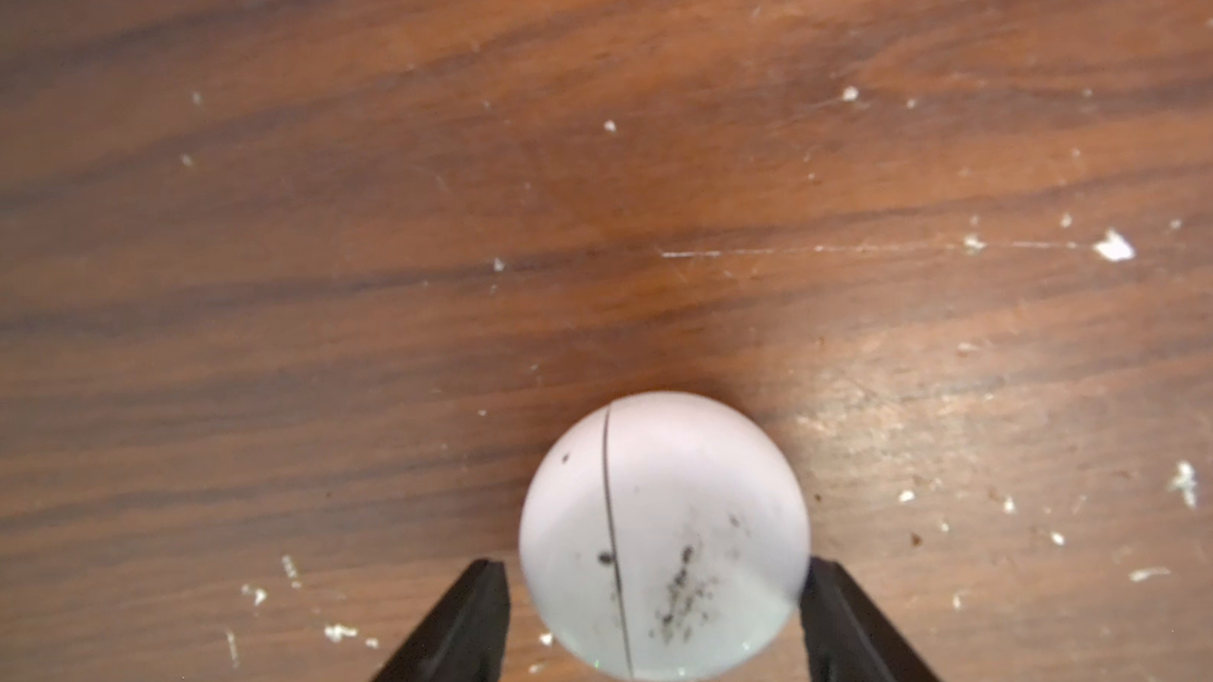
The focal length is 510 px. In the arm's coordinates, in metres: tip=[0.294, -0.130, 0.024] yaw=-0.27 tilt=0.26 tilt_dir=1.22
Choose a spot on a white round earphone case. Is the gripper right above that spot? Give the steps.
White round earphone case: pixel (665, 537)
Where the gripper would land: (648, 564)
Offset right in the image ≈ 0.002 m
Offset up in the image ≈ 0.016 m
Image right, in the arm's axes = (cos(yaw), sin(yaw)) = (cos(-0.27), sin(-0.27)) = (0.964, -0.267)
Image up, in the arm's axes = (-sin(yaw), cos(yaw)) = (0.267, 0.964)
Move = offset right × image right + offset up × image up = 0.002 × (0.964, -0.267) + 0.016 × (0.267, 0.964) = (0.006, 0.015) m
Target = tip + move = (0.294, -0.130) + (0.006, 0.015) = (0.300, -0.115) m
Length of the move = √(0.006² + 0.015²) = 0.016 m
Lined up (within 0.02 m)? 0.016 < 0.02, so yes
